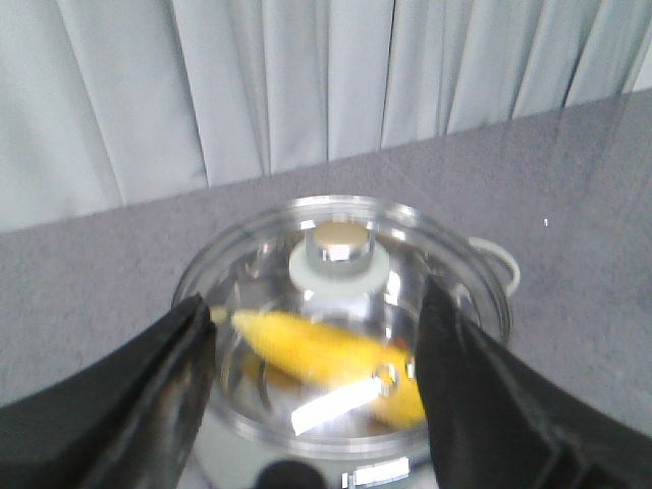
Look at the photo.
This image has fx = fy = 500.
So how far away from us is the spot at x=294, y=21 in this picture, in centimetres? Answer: The depth is 63.3 cm.
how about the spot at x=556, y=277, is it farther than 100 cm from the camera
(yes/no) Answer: no
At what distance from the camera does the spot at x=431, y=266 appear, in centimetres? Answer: About 41.2 cm.
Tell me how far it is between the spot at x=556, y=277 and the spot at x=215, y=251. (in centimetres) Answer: It's about 39.1 cm.
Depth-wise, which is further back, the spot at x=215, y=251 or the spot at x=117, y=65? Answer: The spot at x=117, y=65 is deeper.
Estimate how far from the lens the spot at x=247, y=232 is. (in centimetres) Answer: It's about 41.5 cm away.
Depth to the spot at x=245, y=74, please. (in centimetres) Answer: 64.7 cm, roughly.
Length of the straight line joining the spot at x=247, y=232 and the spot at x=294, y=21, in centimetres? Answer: 34.2 cm or so.
